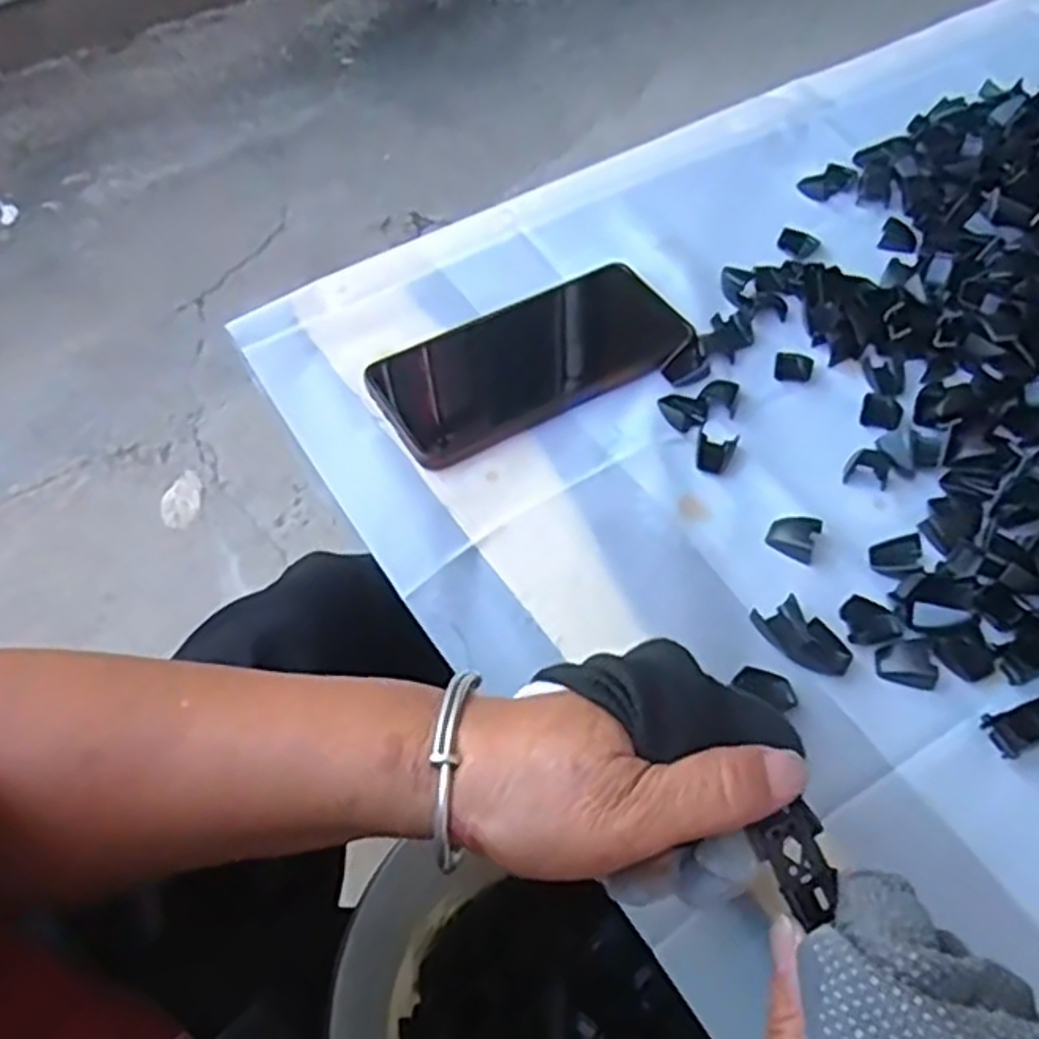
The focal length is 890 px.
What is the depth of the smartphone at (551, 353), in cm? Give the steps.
Edges: (391, 426), (663, 299)
Real size across the line of sight ≈ 16.0 cm
Size in pixels = sqrt((663 - 391)^2 + (426 - 299)^2) = 300 px
Depth = focal length * real size / size in pixels = 890 * 16.0 / 300 = 47.5 cm
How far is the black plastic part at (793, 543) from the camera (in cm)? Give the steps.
Edges: (768, 530), (815, 544)
Real size across the line of sight ≈ 2.2 cm
Size in pixels = sqrt((815 - 768)^2 + (544 - 530)^2) = 49 px
Depth = focal length * real size / size in pixels = 890 * 2.2 / 49 = 40.0 cm
